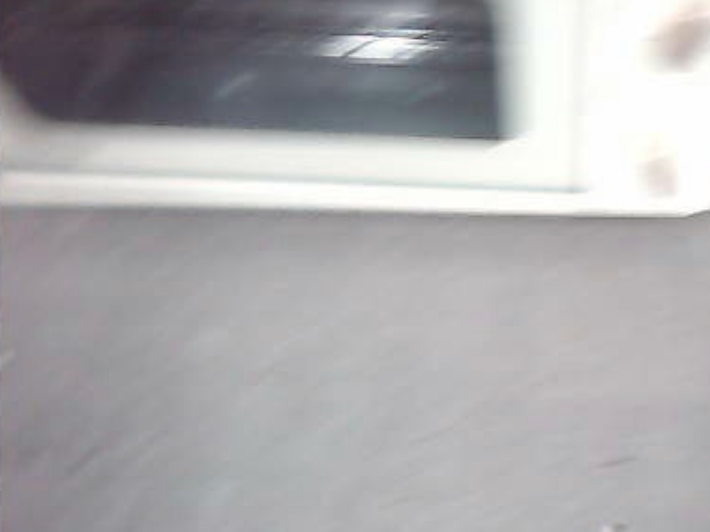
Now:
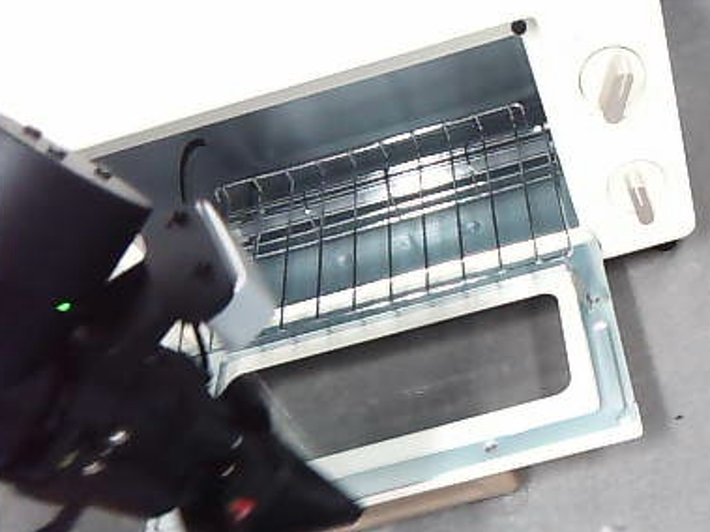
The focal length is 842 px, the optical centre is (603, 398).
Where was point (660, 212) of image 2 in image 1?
[682, 189]
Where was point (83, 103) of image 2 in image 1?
out of view
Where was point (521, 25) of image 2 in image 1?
out of view
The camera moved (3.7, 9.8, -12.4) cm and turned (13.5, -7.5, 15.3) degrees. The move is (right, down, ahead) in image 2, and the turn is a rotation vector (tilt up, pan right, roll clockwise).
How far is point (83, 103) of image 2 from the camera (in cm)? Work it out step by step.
Match in image 1: out of view, so can't triangulate
Depth by eye ~ 44.5 cm
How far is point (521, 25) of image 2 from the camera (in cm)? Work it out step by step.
Match in image 1: out of view, so can't triangulate
Depth by eye ~ 42.7 cm
